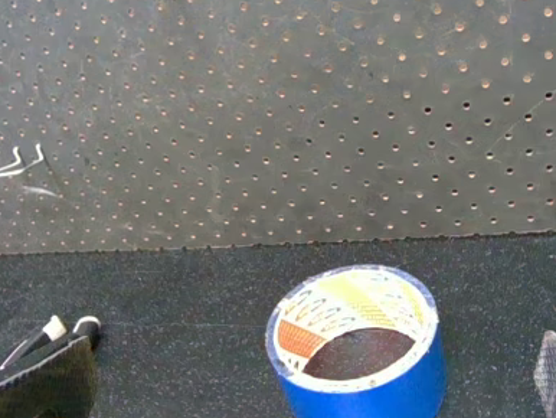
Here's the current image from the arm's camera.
### How far do I shift left or right to line up with the tape at x=355, y=355? Reply in plain English.
Centering the tool tip on the tape at x=355, y=355 calls for a sideways translation of 0.020 m to the right.

### Along the direction of approach, how far does the tape at x=355, y=355 lie ahead of the tips? Reply in plain English.
Projected onto the approach axis, the distance from the fingertips to the tape at x=355, y=355 comes to 0.136 m.

### Determine, in the wrist camera frame, whether the TCP must shift up or down to point straight at the tape at x=355, y=355. Reply in plain English.
Pointing the TCP at the tape at x=355, y=355 means moving it in the image down.

